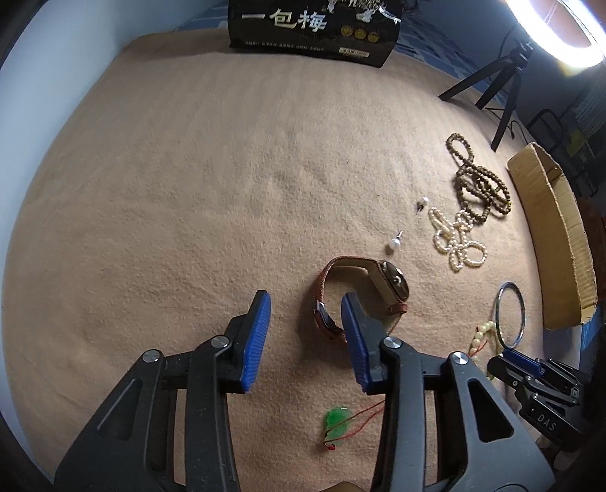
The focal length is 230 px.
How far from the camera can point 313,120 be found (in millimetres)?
199

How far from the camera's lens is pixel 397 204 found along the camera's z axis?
17.7cm

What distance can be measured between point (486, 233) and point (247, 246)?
0.227m

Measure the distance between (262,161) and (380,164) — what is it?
102 mm

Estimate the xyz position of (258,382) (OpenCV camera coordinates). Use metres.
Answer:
(-0.027, 0.086, 0.119)

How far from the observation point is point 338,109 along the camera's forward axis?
0.212 meters

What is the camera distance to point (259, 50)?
0.245 m

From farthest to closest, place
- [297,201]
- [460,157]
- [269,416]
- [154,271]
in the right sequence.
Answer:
[460,157] > [297,201] > [154,271] > [269,416]

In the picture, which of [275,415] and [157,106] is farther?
[157,106]

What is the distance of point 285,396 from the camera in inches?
4.63

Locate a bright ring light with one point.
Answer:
(561,34)

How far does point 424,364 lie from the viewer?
0.214 feet

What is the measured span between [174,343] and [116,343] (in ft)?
0.160

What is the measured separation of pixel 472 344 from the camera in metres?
0.142

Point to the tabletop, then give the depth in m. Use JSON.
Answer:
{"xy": [189, 189], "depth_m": 0.156}

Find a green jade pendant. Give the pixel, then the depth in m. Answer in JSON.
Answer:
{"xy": [339, 424], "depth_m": 0.113}

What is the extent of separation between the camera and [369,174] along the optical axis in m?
0.184

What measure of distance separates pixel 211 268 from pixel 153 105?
0.200 meters

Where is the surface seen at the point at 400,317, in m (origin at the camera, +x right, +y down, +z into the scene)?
(0.067, 0.054, 0.144)

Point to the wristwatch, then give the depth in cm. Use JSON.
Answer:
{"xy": [382, 283], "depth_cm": 13.7}

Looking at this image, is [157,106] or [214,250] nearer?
[214,250]
